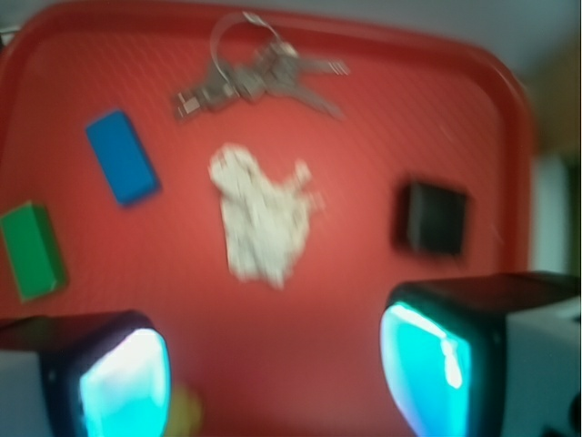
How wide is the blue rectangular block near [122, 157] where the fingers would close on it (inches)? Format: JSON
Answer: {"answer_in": 1.1}
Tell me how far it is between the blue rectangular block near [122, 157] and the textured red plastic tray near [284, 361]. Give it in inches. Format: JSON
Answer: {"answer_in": 6.6}
